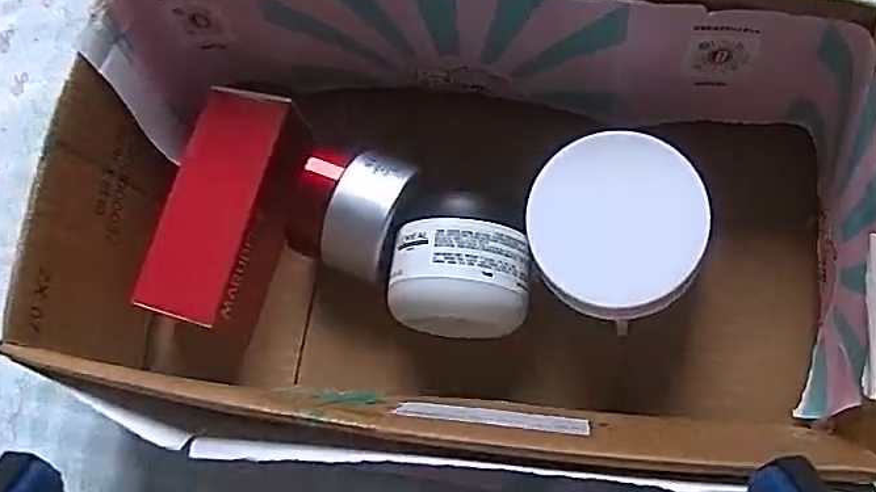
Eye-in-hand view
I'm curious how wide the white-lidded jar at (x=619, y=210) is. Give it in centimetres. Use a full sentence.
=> Width-wise, the white-lidded jar at (x=619, y=210) comes in at 6.7 centimetres.
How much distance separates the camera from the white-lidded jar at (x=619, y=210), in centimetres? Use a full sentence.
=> Relative to the camera, the white-lidded jar at (x=619, y=210) sits at a depth of 27.9 centimetres.
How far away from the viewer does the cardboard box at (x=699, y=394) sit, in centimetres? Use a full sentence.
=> The cardboard box at (x=699, y=394) sits 30.1 centimetres from the camera.
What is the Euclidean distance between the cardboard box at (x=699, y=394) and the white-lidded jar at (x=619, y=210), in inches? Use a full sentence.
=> Measured in 3D, the distance from the cardboard box at (x=699, y=394) to the white-lidded jar at (x=619, y=210) is 3.4 inches.
